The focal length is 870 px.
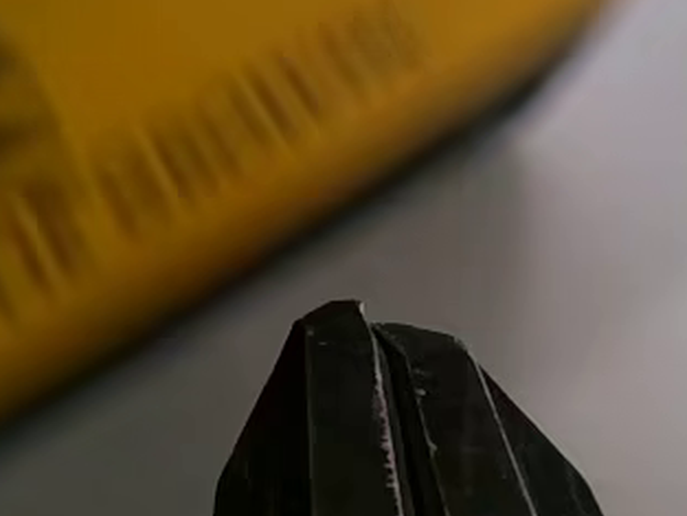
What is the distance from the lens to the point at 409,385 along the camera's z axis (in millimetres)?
77

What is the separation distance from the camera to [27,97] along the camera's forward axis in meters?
0.077

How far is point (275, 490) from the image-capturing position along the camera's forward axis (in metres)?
0.067

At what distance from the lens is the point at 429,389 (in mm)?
77

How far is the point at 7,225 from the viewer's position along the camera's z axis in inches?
3.35

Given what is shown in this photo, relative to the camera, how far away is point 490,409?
0.075m

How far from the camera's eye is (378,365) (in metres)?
0.080

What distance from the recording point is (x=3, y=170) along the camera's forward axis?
3.21 inches

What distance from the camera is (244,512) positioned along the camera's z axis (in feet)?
0.216
